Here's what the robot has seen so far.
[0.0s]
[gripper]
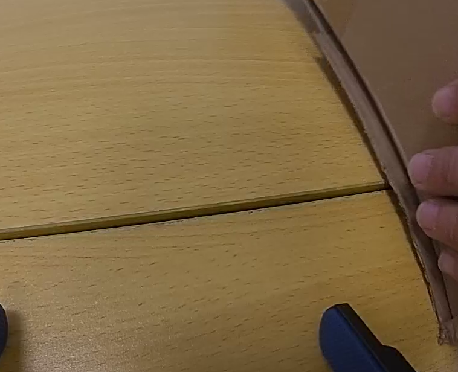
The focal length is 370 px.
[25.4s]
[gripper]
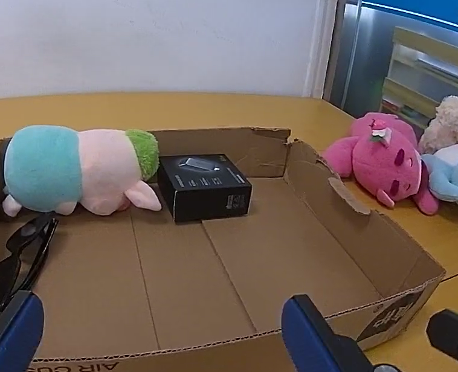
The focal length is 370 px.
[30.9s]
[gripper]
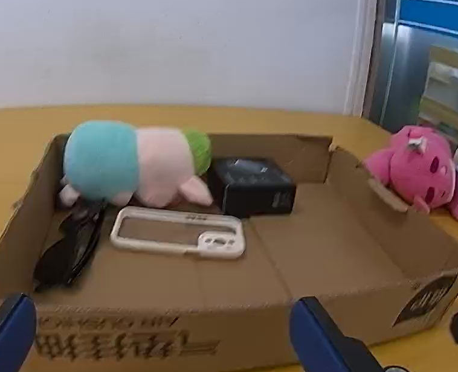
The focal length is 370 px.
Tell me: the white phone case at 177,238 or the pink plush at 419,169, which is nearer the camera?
white phone case
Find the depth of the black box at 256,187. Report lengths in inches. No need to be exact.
18
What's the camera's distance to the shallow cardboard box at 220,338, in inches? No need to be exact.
9
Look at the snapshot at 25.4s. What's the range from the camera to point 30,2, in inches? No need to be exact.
28
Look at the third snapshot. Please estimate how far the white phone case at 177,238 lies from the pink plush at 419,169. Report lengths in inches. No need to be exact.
16
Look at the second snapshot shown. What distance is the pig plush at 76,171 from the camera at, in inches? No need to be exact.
15
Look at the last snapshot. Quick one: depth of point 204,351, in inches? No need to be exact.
10
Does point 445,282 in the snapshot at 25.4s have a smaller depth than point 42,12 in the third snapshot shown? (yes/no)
yes
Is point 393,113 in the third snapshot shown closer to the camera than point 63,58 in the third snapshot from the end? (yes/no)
no
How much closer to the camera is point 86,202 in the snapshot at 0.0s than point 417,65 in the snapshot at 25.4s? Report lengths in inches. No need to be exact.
29
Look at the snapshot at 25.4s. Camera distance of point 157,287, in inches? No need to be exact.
14
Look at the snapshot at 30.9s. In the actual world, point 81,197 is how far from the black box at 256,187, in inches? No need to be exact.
9
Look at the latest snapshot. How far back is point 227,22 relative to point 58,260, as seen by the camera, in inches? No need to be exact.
24
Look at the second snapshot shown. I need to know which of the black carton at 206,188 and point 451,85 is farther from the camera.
point 451,85
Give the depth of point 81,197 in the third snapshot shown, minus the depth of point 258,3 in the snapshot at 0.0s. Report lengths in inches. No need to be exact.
7
